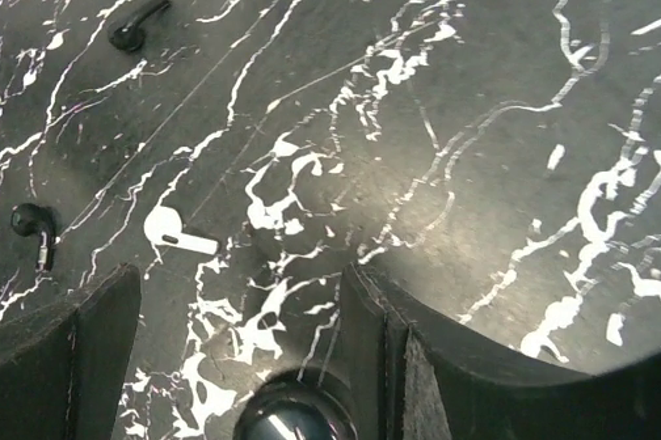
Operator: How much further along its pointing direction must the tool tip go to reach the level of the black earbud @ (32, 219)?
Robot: 6.6 centimetres.
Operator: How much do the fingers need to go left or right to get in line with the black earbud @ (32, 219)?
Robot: 9.7 centimetres left.
